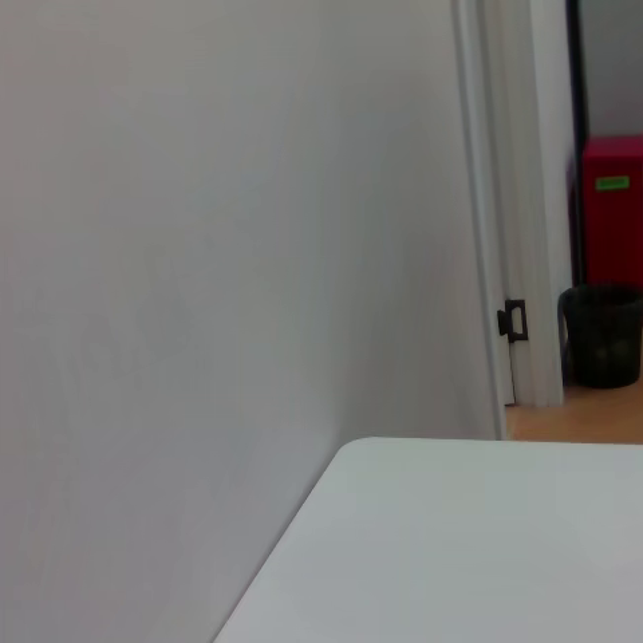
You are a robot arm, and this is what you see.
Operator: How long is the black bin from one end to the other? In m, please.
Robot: It measures roughly 0.31 m.
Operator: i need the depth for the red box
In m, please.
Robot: Approximately 2.65 m.
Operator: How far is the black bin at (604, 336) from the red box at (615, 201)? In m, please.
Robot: approx 0.54 m
